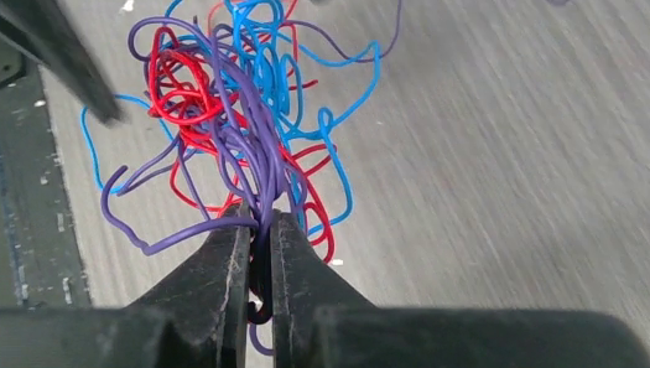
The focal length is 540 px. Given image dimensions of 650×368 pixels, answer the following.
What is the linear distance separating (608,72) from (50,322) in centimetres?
36.2

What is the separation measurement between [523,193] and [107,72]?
330mm

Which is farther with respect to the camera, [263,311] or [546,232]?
[546,232]

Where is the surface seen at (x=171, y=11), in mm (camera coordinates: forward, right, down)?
(422, -126, -141)

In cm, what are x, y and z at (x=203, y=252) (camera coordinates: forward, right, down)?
(10.6, -2.5, 1.4)

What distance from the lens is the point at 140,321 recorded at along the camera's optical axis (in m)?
0.034

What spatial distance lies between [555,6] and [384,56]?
11.0 centimetres

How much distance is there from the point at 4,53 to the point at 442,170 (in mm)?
392

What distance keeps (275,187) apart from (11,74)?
0.418 meters

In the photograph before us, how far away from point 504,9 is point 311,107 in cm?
14.1

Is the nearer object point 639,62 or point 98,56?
point 639,62

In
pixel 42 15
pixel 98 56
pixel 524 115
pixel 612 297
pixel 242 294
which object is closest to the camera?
pixel 242 294

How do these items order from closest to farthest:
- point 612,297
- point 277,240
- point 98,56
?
point 277,240, point 612,297, point 98,56

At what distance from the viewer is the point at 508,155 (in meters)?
0.341

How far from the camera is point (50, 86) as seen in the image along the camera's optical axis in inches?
17.35

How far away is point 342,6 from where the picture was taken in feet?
1.261

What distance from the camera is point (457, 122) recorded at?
1.155 feet

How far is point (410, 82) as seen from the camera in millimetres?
363

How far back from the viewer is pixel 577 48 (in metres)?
0.341

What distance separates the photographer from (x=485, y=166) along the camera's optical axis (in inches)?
13.51

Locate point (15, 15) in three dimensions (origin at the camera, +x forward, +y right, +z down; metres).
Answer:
(0.143, -0.089, -0.048)

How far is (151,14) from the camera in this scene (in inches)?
16.78

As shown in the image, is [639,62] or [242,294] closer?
[242,294]
